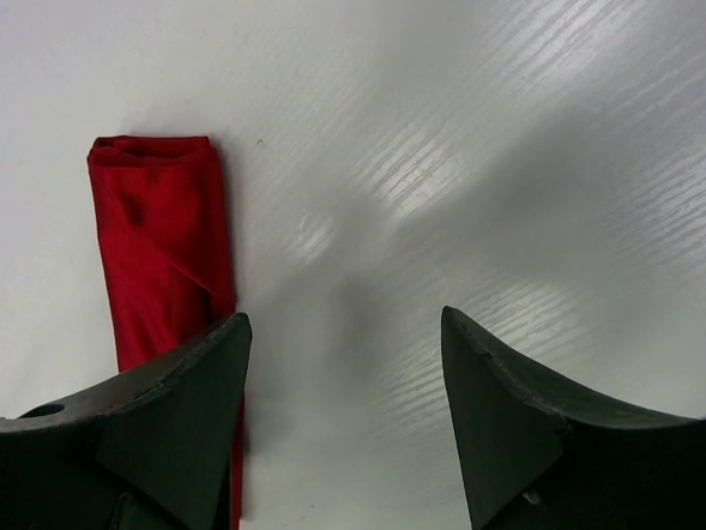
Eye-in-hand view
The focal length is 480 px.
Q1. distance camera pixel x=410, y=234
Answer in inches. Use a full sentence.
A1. Pixel x=410, y=234 appears at a camera distance of 7.8 inches.

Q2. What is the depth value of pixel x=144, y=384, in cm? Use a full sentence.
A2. Measured from the camera, pixel x=144, y=384 is 8.9 centimeters away.

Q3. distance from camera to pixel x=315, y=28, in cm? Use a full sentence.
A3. From where the picture was taken, pixel x=315, y=28 is about 18.9 centimeters away.

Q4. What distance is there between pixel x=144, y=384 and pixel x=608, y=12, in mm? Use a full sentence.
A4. The distance from pixel x=144, y=384 to pixel x=608, y=12 is 170 millimeters.

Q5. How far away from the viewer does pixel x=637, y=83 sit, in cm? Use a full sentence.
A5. The camera sees pixel x=637, y=83 at a depth of 15.1 centimeters.

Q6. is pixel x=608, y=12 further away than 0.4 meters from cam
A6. Nope

